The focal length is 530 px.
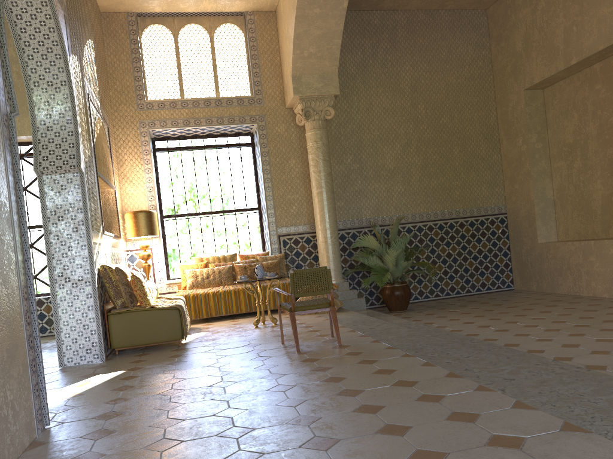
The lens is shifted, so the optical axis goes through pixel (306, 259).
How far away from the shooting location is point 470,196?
1551cm

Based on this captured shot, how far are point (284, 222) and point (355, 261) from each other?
2293 millimetres

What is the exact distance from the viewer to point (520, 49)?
14334 millimetres

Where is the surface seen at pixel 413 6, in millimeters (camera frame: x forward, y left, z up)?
(14912, -3006, 7123)

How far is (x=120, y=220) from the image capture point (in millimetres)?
12864

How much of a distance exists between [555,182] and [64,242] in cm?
1236

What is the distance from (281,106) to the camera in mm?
14343

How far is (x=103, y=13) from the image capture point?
1339 cm

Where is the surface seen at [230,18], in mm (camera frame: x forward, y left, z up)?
(14314, 2045, 6498)

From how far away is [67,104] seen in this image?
849 centimetres

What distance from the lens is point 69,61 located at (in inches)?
337

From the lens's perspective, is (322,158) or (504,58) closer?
(322,158)

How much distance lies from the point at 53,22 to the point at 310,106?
6.80 m

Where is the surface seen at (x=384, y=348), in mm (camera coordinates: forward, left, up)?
(7416, -1085, -1248)

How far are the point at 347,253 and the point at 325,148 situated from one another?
9.74 ft

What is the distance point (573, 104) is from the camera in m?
13.5

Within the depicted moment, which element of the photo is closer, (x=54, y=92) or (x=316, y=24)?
(x=54, y=92)

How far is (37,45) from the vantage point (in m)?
8.08

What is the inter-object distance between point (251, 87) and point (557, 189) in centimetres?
875

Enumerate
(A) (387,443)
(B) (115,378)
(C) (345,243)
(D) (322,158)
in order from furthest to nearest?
(C) (345,243) > (D) (322,158) > (B) (115,378) > (A) (387,443)

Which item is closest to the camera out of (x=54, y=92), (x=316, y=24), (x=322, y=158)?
(x=54, y=92)

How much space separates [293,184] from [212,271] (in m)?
3.30

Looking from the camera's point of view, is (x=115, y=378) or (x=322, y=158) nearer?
(x=115, y=378)
